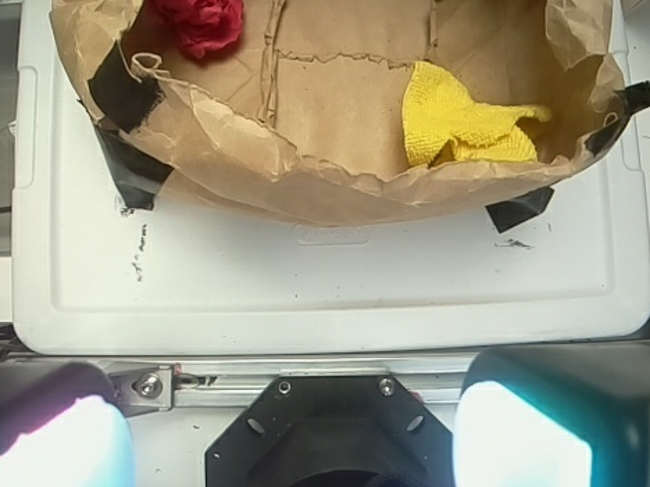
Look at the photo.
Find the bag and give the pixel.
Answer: (311, 182)
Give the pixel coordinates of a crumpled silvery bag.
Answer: The camera can't see the crumpled silvery bag from here.
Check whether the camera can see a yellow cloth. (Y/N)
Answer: Y.
